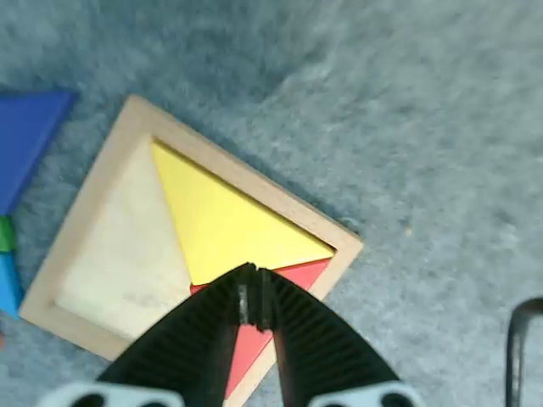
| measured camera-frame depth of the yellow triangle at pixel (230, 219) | 6.8 inches |
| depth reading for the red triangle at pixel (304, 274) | 7.2 inches |
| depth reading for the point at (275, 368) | 8.2 inches |
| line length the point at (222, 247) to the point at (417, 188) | 3.7 inches |
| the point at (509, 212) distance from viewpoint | 7.3 inches |
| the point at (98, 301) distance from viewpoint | 7.5 inches |
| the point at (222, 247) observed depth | 6.9 inches |
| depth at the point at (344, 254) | 7.1 inches |
